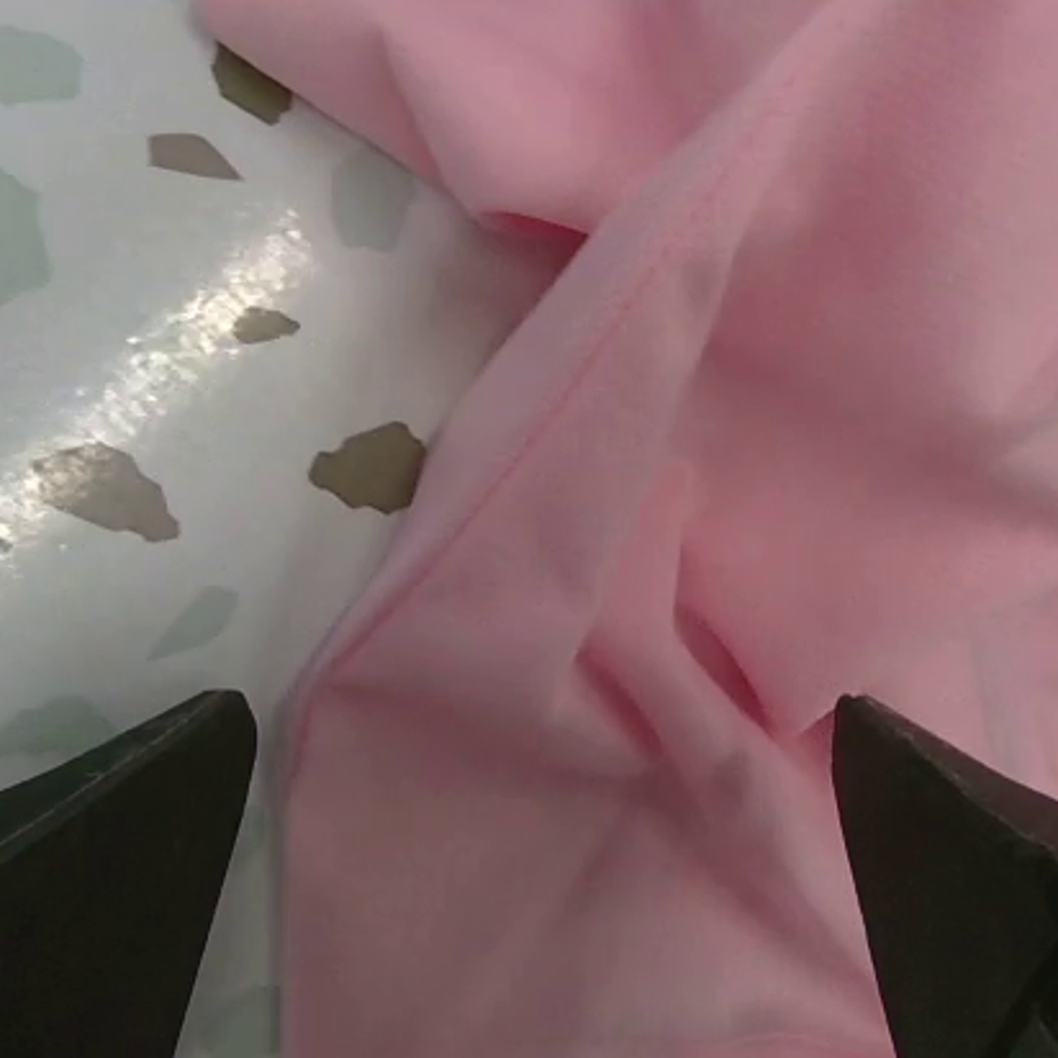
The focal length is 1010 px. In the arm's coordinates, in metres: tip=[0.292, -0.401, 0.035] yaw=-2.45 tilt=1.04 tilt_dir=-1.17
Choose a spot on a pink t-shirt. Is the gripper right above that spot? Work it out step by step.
Pink t-shirt: pixel (946, 376)
Spot straight below the gripper: (524, 716)
Offset right in the picture ≈ 0.037 m
Offset up in the picture ≈ 0.045 m
Picture right, in the arm's axes = (cos(yaw), sin(yaw)) = (cos(-2.45), sin(-2.45)) = (-0.770, -0.638)
Picture up, in the arm's axes = (-sin(yaw), cos(yaw)) = (0.638, -0.770)
Move = offset right × picture right + offset up × picture up = 0.037 × (-0.770, -0.638) + 0.045 × (0.638, -0.770) = (0.000, -0.058) m
Goal = tip + move = (0.292, -0.401) + (0.000, -0.058) = (0.292, -0.459) m
Distance to move = √(0.000² + (-0.058)²) = 0.058 m
Lined up (within 0.02 m)? 0.058 ≥ 0.02, so no
